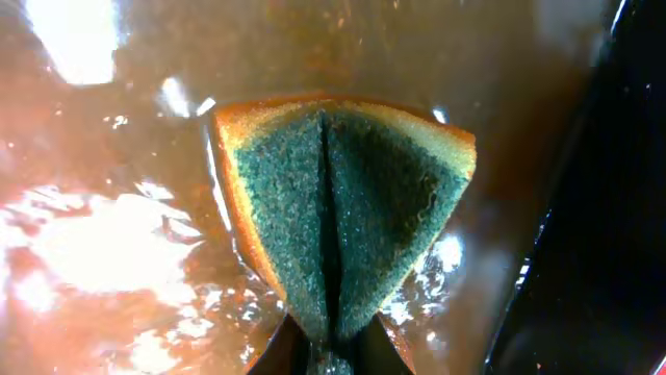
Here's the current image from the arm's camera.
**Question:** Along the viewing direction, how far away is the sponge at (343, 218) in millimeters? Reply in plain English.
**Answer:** The camera is 72 millimeters from the sponge at (343, 218).

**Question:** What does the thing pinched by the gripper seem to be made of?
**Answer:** Soft foam with a rough, scratchy layer

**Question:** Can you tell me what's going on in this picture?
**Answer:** A dark gripper is pinching a folded green and yellow sponge against a shiny, wet-looking brownish surface with bright reflections.

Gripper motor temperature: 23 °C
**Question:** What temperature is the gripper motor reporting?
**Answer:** 23 °C

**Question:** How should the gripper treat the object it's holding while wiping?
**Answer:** Keep a firm pinch on it and press it gently and evenly against the surface.

